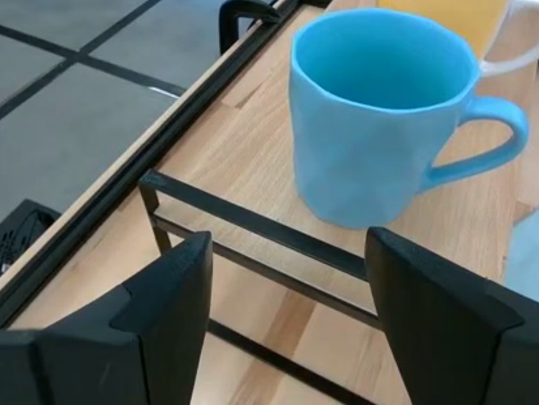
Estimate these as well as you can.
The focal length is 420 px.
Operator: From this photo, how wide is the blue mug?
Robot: 0.096 meters
